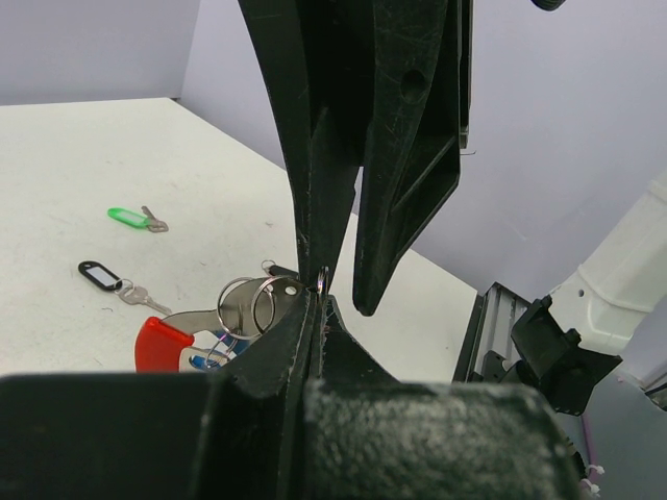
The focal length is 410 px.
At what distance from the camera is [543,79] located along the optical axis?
1.937 feet

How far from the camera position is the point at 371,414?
32 millimetres

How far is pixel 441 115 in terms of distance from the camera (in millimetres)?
159

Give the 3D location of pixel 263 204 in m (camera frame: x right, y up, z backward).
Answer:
(-0.106, 0.077, -0.636)

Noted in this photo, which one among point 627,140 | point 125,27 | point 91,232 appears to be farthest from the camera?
point 125,27

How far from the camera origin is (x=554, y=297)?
395 millimetres

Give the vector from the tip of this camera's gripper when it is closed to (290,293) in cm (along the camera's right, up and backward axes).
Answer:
(-1.0, 0.3, 0.0)

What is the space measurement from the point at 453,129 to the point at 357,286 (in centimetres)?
7.5

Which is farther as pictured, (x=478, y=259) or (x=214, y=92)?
(x=214, y=92)

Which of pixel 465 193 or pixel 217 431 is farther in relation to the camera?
pixel 465 193

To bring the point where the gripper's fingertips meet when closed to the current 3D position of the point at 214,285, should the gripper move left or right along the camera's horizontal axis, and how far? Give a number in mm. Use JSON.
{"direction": "left", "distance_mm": 125}

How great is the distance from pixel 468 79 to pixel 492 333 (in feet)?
1.71

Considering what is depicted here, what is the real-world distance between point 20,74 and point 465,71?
2.193 ft

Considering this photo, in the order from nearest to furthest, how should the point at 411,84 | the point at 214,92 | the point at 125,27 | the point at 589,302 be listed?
the point at 411,84
the point at 589,302
the point at 125,27
the point at 214,92

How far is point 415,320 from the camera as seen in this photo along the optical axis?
555 millimetres

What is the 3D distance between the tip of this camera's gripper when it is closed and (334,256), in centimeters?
2.8

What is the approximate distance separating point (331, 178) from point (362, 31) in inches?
2.08

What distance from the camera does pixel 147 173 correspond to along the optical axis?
0.58 metres

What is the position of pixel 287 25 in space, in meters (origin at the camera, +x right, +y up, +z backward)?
(-0.014, 0.075, -0.133)

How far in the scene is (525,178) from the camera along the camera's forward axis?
2.128ft

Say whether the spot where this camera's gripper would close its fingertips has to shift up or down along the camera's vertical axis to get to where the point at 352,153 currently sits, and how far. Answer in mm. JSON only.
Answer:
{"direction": "up", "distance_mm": 61}

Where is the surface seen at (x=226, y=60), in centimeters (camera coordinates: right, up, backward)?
(-20.4, 37.8, -79.4)

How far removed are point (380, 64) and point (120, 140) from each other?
60.3 cm

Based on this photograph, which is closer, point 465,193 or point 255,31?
point 255,31

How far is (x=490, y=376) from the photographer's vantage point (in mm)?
510

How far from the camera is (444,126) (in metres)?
0.16

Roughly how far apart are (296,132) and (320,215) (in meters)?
0.03
